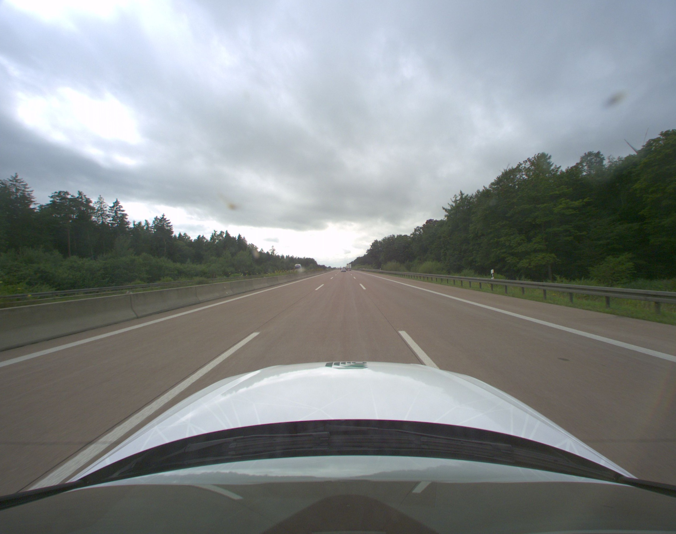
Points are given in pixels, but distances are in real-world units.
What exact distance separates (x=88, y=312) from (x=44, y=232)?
90464mm

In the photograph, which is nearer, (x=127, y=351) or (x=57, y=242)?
(x=127, y=351)

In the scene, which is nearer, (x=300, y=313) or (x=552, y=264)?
(x=300, y=313)

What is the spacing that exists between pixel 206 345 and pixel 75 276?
57515mm

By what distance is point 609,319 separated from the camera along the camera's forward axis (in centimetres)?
692

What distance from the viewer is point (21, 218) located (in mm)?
58646

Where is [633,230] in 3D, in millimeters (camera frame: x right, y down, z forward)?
(43409, -5114, 37796)

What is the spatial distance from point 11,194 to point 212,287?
77422 mm

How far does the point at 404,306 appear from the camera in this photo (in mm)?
9744

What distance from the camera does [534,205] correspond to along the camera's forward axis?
132 feet

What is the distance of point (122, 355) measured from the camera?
4.61 metres

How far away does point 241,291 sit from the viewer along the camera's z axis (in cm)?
1630

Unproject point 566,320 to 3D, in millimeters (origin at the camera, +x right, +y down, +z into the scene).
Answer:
(6007, 1464, 6783)

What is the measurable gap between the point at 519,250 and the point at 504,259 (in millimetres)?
6789

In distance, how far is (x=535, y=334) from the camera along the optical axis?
5.49 meters

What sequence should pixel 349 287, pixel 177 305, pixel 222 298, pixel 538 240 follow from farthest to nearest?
pixel 538 240 → pixel 349 287 → pixel 222 298 → pixel 177 305

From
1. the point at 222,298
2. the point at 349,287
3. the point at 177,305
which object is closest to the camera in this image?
the point at 177,305

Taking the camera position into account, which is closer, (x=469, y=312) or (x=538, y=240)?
(x=469, y=312)

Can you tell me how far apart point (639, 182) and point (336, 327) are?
52.9m

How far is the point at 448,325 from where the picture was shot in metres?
6.54

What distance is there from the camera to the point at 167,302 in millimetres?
9714

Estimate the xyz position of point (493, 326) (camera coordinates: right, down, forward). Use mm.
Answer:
(3778, 1505, 6355)

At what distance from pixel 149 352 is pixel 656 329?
10.8 meters
